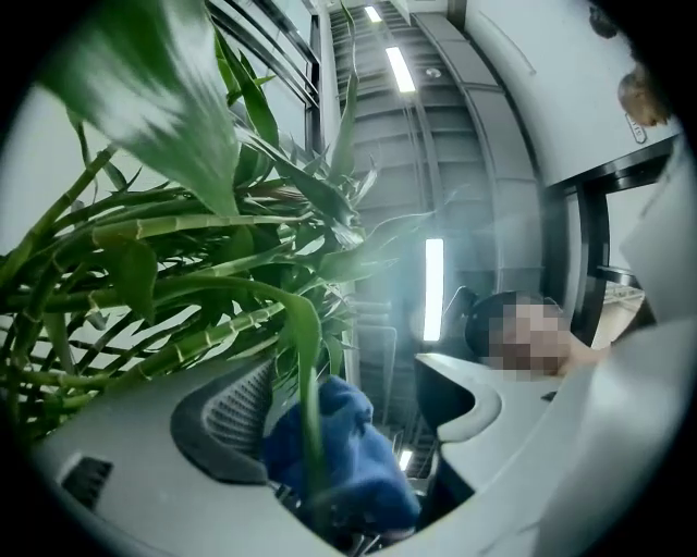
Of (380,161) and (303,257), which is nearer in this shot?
(303,257)

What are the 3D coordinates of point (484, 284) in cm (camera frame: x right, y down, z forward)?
(178.1, 9.1, 181.4)

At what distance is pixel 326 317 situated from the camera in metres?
0.369

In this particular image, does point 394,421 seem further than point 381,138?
Yes

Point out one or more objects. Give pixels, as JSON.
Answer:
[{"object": "cloth", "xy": [350, 441]}, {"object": "leaf", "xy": [307, 370]}]

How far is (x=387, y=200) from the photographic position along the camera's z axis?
205.3 cm

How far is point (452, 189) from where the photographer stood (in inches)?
69.33

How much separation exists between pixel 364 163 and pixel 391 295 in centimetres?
191.9

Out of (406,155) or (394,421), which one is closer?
(406,155)

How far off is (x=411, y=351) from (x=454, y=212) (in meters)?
2.058

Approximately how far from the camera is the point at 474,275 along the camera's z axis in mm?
1849

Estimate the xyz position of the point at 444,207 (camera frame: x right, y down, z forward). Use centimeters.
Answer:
(122.4, -90.1, 183.5)

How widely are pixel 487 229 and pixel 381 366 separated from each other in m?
2.506

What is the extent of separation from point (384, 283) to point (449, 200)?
1375mm

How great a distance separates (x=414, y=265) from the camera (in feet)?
6.850

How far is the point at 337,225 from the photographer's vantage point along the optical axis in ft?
0.701

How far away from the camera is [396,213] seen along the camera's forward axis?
204.5 cm

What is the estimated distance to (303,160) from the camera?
1167 millimetres
